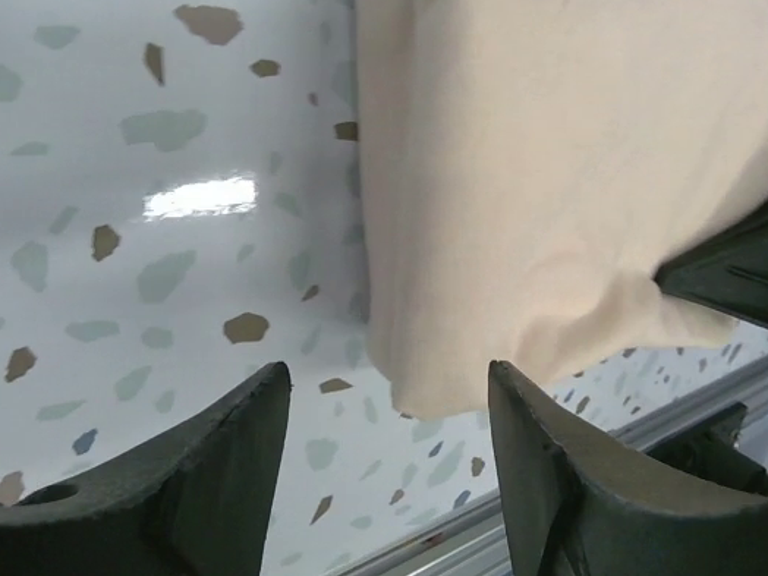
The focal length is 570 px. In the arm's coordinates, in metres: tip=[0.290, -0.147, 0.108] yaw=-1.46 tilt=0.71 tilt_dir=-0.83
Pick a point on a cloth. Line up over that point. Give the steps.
Cloth: pixel (592, 88)
Spot straight below the gripper: (253, 245)
Error right in the picture ≈ 0.109 m
Error up in the picture ≈ 0.058 m
Picture right, in the arm's axes = (cos(yaw), sin(yaw)) = (cos(-1.46), sin(-1.46)) = (0.111, -0.994)
Picture up, in the arm's axes = (-sin(yaw), cos(yaw)) = (0.994, 0.111)
Move = error right × picture right + error up × picture up = 0.109 × (0.111, -0.994) + 0.058 × (0.994, 0.111) = (0.070, -0.102) m
Target = tip + move = (0.290, -0.147) + (0.070, -0.102) = (0.360, -0.249) m
Distance to move = √(0.070² + (-0.102)²) = 0.124 m
Already lined up (within 0.02 m)? 0.124 ≥ 0.02, so no
